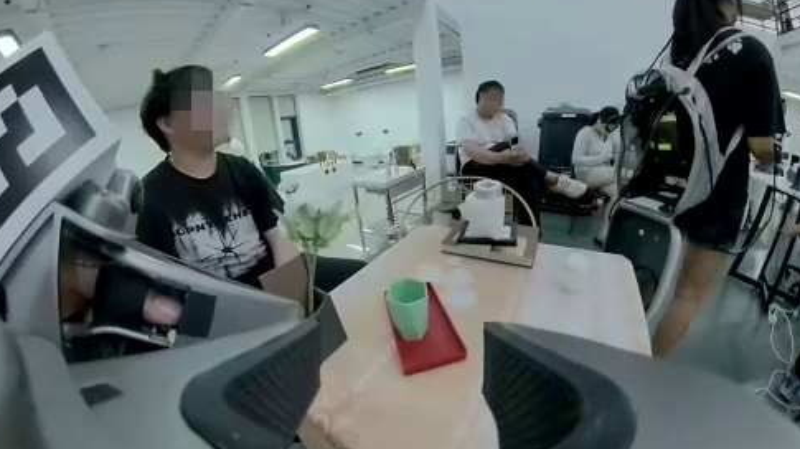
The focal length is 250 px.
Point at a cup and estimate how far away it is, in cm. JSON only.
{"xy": [408, 307], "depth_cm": 34.7}
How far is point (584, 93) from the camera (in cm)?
235.5
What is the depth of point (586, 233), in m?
1.933
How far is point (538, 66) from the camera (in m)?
2.568
